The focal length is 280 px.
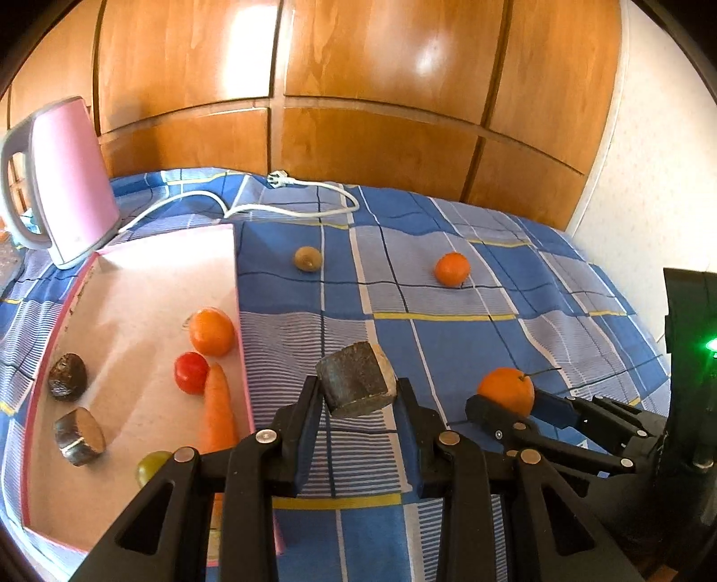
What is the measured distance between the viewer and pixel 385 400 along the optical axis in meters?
0.102

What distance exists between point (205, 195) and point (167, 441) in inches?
15.35

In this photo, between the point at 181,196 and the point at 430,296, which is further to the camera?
the point at 181,196

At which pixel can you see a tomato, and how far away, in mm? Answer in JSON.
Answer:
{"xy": [192, 373], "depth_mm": 146}

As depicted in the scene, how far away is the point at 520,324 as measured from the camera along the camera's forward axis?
262mm

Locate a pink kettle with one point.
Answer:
[67,179]

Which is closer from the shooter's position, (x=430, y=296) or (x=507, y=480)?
(x=507, y=480)

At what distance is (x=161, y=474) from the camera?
0.174 ft

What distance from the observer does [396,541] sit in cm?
11.3

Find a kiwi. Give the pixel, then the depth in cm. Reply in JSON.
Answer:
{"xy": [308, 258], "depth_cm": 26.8}

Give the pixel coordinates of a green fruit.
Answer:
(153,466)

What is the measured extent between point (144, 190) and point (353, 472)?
0.556 m

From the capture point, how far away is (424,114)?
1.265 feet

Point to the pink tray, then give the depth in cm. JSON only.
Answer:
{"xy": [135, 278], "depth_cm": 22.6}

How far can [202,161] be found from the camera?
385mm

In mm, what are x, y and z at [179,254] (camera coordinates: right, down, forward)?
(-197, -65, 258)

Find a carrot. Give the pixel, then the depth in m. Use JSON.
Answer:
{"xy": [218, 412], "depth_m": 0.135}

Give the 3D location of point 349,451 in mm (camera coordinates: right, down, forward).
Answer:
(-4, 84, 153)

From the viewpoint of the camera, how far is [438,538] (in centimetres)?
11.4

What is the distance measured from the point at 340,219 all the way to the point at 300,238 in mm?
71

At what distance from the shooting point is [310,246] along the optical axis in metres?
0.301

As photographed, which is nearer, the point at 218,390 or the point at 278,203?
the point at 218,390

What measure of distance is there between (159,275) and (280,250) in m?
0.138
